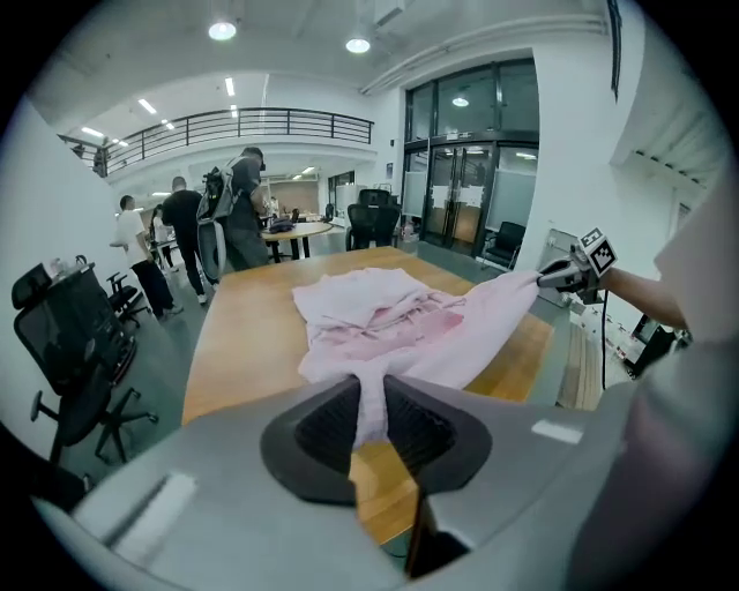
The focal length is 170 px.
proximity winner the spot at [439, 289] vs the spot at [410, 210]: the spot at [439, 289]
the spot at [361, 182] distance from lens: 570 cm
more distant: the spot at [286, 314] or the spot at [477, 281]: the spot at [477, 281]
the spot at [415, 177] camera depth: 426 cm
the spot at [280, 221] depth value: 182 cm
